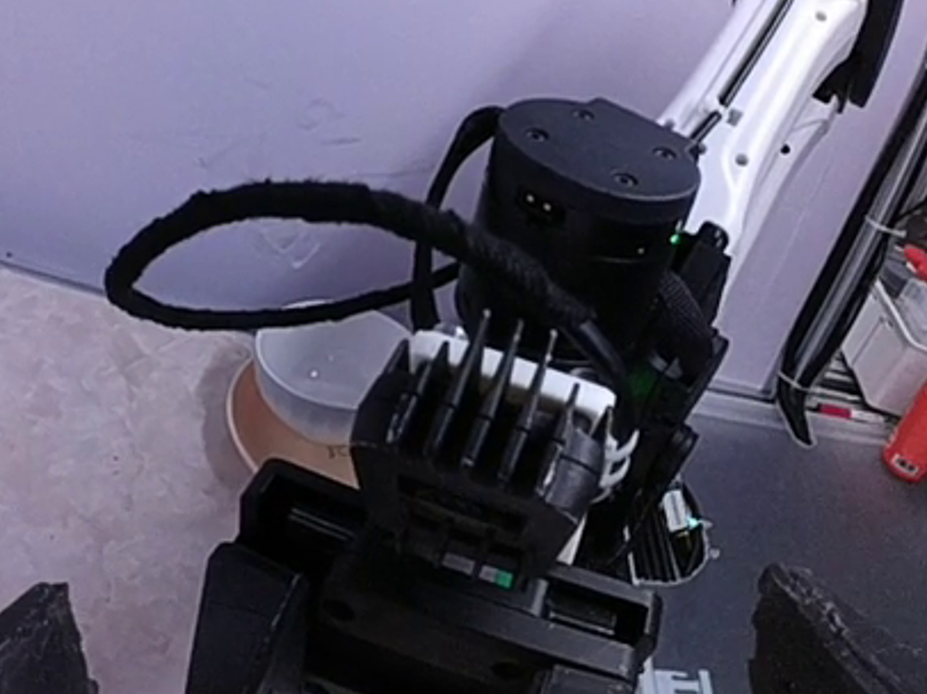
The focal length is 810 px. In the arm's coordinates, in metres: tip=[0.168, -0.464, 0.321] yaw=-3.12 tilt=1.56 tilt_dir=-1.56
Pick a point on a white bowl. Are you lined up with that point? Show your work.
White bowl: at (318, 373)
Where the gripper would land if lowered straight down: below the picture
Error right in the picture ≈ -0.003 m
Error up in the picture ≈ 0.362 m
Picture right, in the arm's axes = (cos(yaw), sin(yaw)) = (cos(-3.12), sin(-3.12)) = (-1.000, -0.022)
Picture up, in the arm's axes = (-sin(yaw), cos(yaw)) = (0.022, -1.000)
Move = error right × picture right + error up × picture up = -0.003 × (-1.000, -0.022) + 0.362 × (0.022, -1.000) = (0.011, -0.362) m
Target = tip + move = (0.168, -0.464) + (0.011, -0.362) = (0.179, -0.826) m
Distance to move = √(0.011² + (-0.362)²) = 0.362 m
Lined up (within 0.02 m)? 0.362 ≥ 0.02, so no
